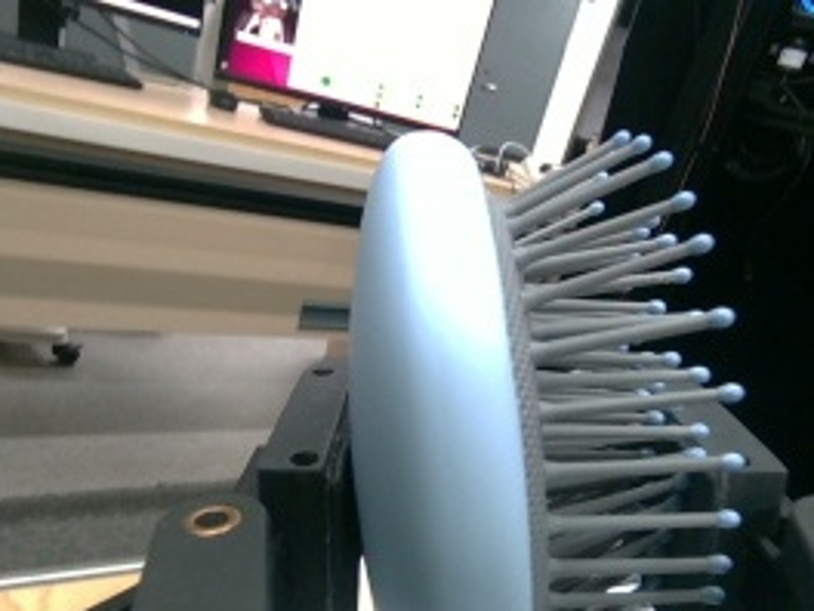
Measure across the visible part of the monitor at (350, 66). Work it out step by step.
Physical span ≈ 62.1 cm
Edge pixels: (217, 66), (476, 66)
Apparent span = 476 - 217 = 259 px
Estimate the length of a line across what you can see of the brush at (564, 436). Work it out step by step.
Physical span ≈ 4.4 cm
Edge pixels: (353, 436), (704, 436)
Apparent span = 704 - 353 = 351 px
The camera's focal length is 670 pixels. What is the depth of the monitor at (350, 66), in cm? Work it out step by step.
Depth = focal length · physical span / apparent span = 670 · 62.1 / 259 = 160.6 cm
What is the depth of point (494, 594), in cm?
6.6
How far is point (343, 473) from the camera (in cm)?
8.3
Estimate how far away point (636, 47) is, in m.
1.213
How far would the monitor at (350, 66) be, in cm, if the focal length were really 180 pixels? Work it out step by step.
Depth = focal length · physical span / apparent span = 180 · 62.1 / 259 = 43.2 cm
